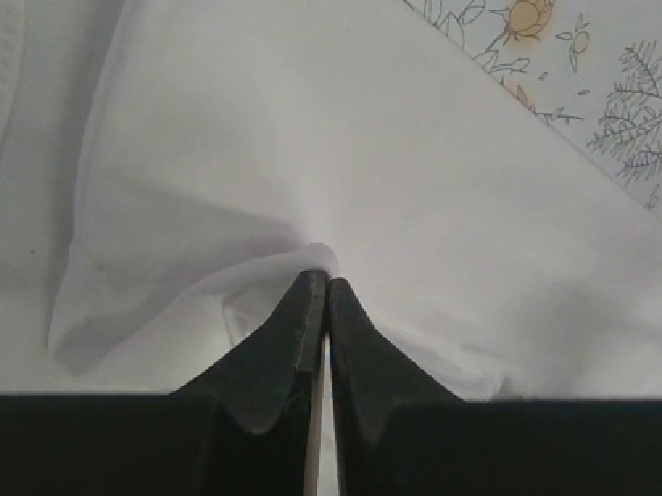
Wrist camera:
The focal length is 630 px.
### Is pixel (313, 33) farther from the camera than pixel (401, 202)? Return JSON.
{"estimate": false}

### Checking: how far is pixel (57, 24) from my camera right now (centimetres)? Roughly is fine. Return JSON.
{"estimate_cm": 13}

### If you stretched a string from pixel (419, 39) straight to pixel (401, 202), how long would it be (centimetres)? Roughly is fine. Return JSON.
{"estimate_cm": 5}

